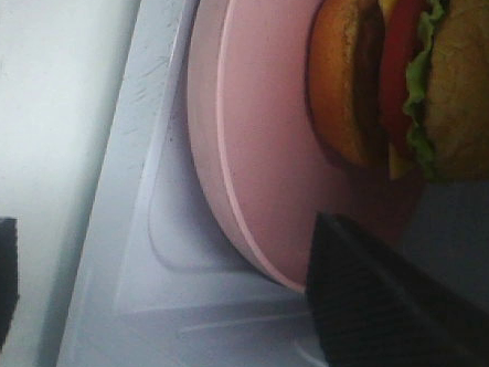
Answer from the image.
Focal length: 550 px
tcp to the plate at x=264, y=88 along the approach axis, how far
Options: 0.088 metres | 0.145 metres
0.145 metres

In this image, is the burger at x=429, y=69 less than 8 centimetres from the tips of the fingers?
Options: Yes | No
No

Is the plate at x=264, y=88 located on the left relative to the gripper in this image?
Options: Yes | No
No

